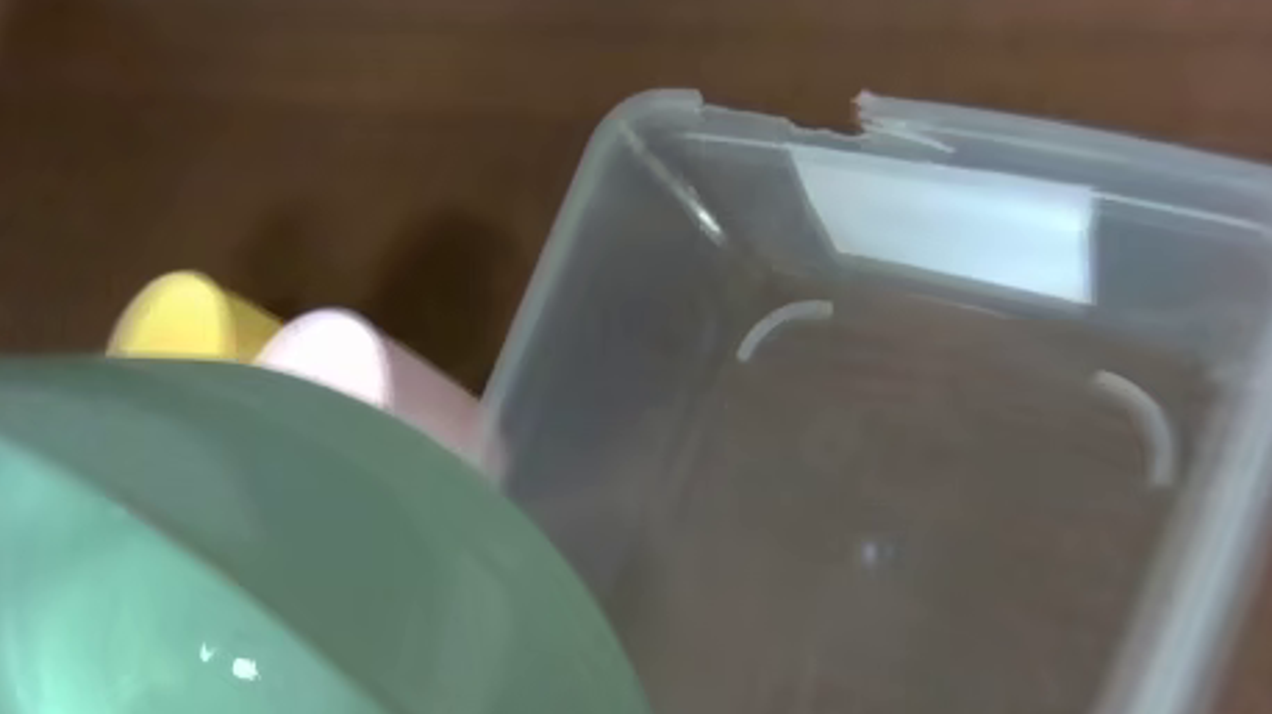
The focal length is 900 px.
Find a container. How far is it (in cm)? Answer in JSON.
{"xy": [906, 382], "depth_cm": 30.1}
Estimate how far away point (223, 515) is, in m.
0.068
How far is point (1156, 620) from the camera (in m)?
0.252
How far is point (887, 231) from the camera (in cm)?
27.1
